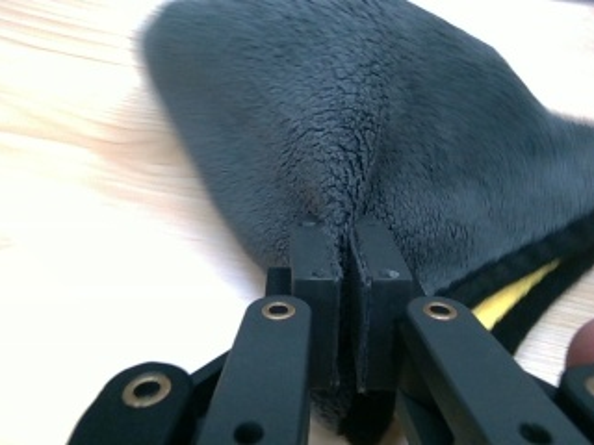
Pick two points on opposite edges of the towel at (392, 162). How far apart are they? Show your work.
Physical size ≈ 20.5 cm
Endpoints: (143, 39), (593, 262)
Apparent size = √((593 − 143)² + (262 − 39)²) = 502 px
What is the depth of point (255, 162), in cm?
15.4
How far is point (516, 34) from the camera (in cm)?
23.6
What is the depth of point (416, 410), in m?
0.07
